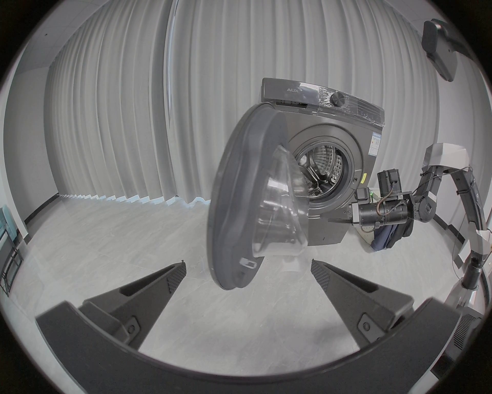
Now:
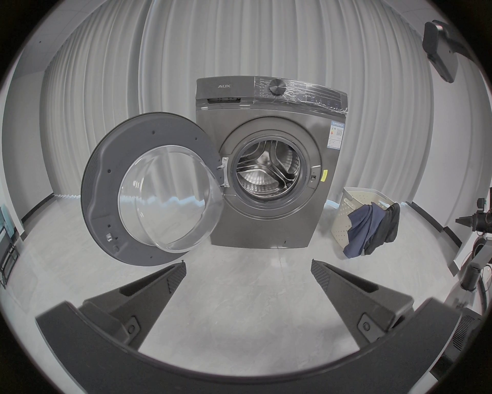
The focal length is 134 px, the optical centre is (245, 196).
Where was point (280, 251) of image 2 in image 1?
[317, 248]
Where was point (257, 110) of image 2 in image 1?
[320, 117]
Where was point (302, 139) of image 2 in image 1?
[350, 146]
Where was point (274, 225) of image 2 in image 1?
[317, 223]
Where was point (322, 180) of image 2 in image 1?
[361, 182]
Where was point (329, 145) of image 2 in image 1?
[369, 153]
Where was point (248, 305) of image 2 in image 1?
[302, 299]
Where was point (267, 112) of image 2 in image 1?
[327, 120]
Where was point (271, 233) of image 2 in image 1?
[314, 230]
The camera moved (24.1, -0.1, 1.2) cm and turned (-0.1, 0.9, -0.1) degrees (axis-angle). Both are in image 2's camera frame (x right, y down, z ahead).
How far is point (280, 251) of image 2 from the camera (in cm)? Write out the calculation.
In image 1: (317, 248)
Lens distortion: too large to triangulate
Depth ≈ 76.1 cm
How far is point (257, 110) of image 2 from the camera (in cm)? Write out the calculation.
In image 1: (320, 117)
Lens distortion: too large to triangulate
Depth ≈ 42.4 cm
